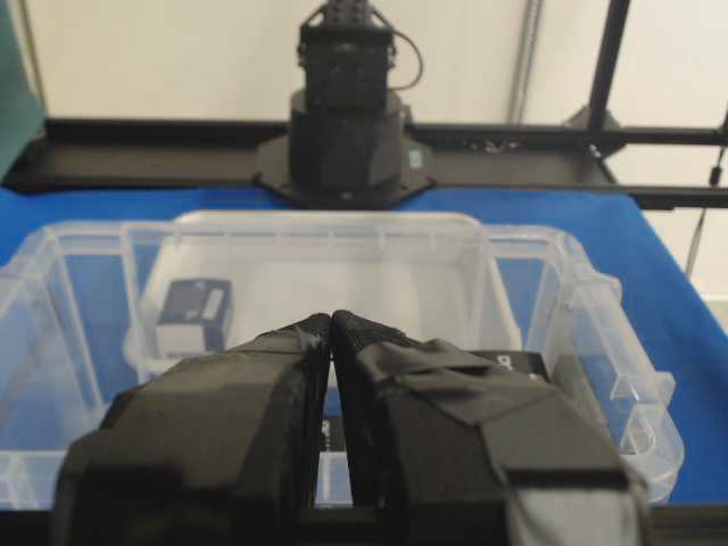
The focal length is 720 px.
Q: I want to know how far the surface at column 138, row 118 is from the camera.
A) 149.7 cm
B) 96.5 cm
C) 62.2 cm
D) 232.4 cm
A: B
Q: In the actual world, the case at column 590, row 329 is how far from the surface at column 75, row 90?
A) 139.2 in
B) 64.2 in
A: B
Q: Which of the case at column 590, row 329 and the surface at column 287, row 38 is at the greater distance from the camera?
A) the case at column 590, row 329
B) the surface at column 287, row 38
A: B
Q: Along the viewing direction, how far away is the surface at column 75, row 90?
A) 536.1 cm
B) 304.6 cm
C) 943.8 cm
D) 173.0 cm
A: D
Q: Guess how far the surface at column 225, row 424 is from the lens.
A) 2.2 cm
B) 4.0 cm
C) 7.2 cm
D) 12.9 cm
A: C
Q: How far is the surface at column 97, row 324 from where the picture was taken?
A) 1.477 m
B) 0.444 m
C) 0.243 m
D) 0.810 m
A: B
